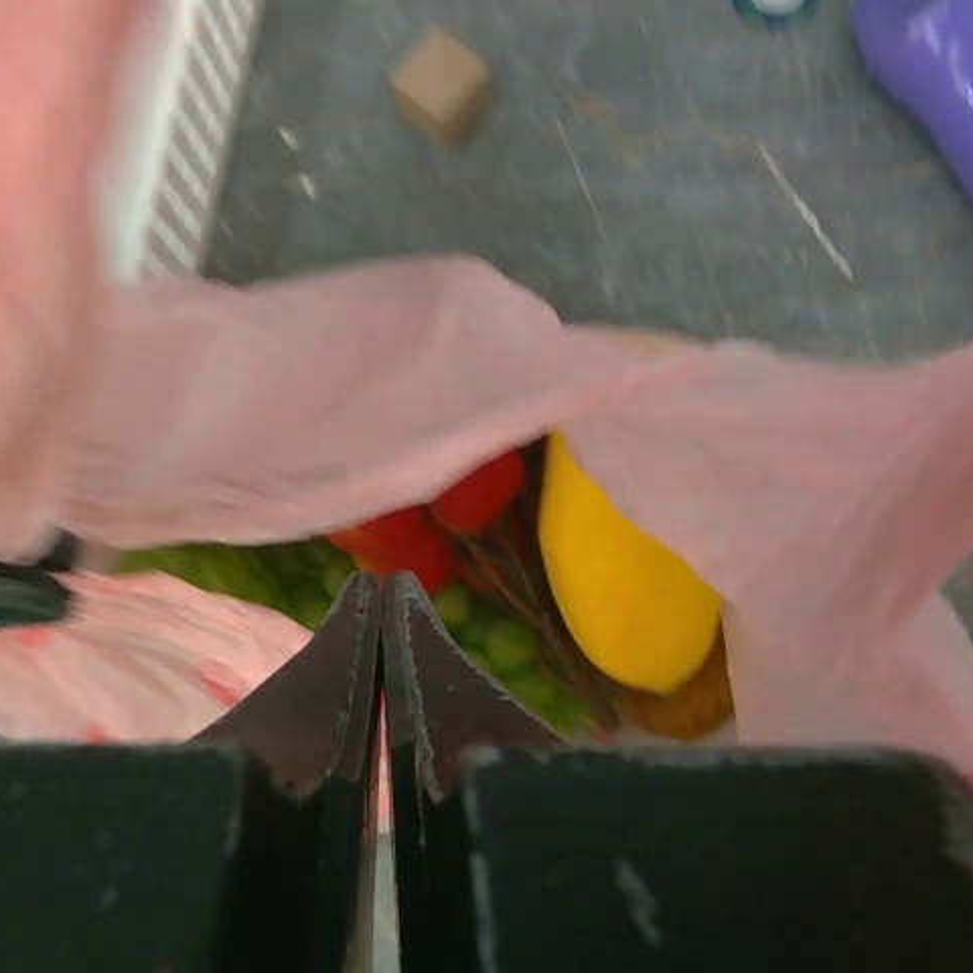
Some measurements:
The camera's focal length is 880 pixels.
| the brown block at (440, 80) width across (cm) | 4.3 |
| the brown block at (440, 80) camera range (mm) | 368 |
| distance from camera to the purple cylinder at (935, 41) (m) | 0.336 |
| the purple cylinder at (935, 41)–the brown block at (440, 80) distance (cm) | 19.3 |
